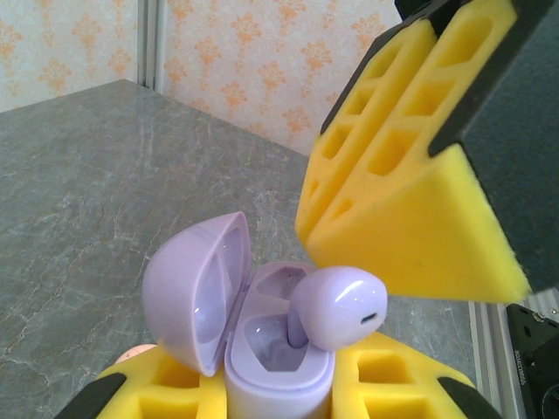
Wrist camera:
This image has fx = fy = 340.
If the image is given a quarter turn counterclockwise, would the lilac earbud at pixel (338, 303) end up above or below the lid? above
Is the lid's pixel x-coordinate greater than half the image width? no
